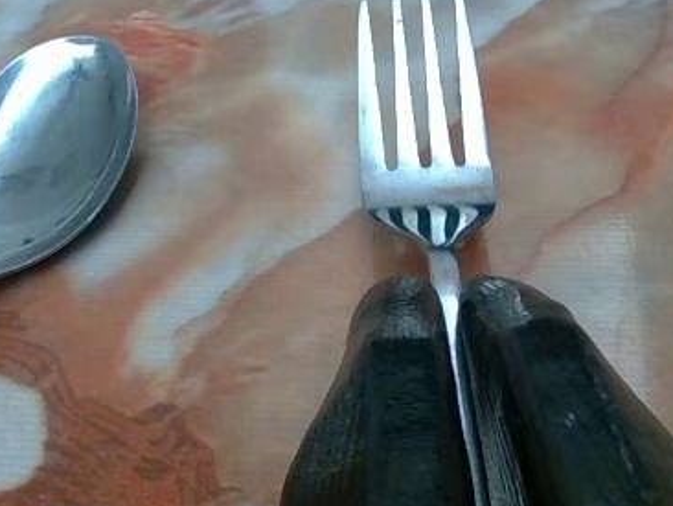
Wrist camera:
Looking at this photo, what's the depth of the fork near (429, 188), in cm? ~13.7cm
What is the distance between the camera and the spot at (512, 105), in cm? ~15.6cm
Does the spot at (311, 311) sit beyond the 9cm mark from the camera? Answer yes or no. yes
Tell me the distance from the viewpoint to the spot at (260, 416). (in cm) ~11.5cm
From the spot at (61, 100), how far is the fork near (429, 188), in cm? ~7.2cm
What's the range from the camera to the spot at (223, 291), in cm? ~13.3cm
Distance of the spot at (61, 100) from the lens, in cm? ~14.5cm
